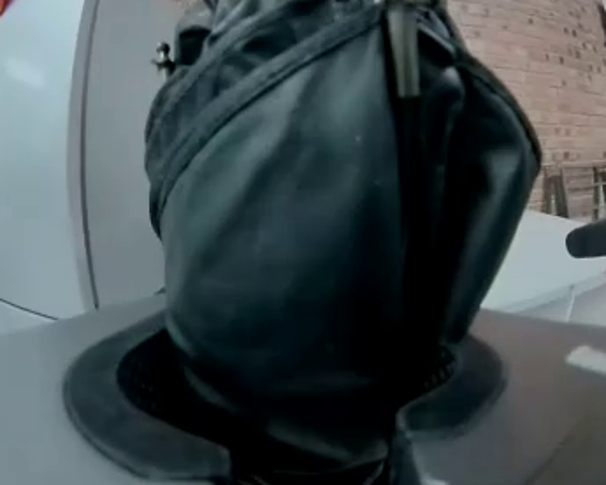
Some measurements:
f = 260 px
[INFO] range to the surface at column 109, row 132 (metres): 0.442
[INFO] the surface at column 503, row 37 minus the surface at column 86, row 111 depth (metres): 0.419
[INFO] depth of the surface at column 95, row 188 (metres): 0.432
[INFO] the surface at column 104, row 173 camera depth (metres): 0.452
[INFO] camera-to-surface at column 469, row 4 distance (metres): 0.732
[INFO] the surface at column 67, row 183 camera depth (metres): 0.353
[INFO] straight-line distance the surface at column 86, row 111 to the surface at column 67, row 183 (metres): 0.142
